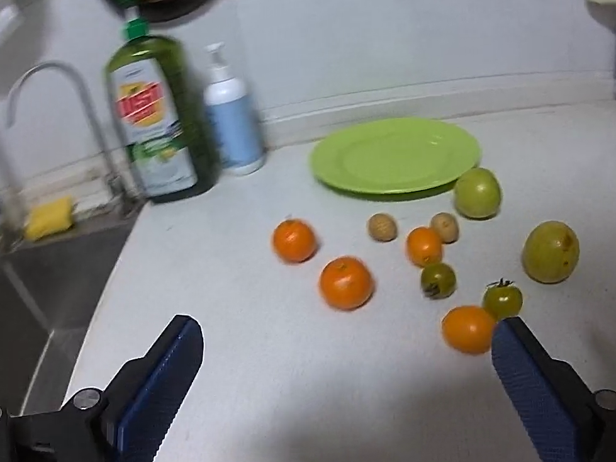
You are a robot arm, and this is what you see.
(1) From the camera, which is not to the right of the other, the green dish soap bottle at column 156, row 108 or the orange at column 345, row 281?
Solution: the green dish soap bottle
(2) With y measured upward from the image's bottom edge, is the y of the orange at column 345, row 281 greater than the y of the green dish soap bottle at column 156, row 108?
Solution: no
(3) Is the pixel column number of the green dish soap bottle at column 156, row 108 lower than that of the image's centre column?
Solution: yes
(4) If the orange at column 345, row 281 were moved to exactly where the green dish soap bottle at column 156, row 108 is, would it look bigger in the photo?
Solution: no
